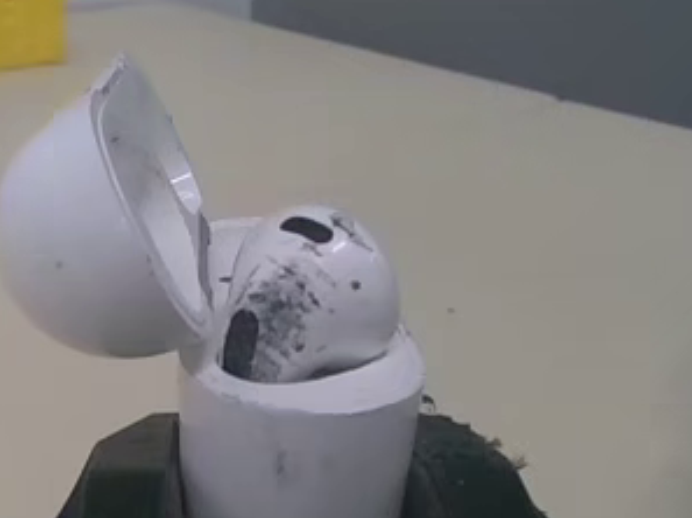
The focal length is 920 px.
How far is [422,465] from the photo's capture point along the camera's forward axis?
7.6 cm

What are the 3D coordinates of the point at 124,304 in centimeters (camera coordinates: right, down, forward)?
(-1.7, 0.3, 6.9)

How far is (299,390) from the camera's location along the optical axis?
2.75 inches

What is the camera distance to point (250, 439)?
0.226 ft

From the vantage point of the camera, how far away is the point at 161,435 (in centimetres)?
7.9

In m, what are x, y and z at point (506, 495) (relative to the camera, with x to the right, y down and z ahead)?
(0.013, 0.019, 0.073)

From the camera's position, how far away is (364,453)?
0.071m

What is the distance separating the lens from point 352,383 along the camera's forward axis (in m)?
0.071

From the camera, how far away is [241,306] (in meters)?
0.072

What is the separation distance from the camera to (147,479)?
0.231ft

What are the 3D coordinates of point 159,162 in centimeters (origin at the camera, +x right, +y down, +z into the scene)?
(-1.6, -0.8, 7.8)

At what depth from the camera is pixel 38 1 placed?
58.0 cm
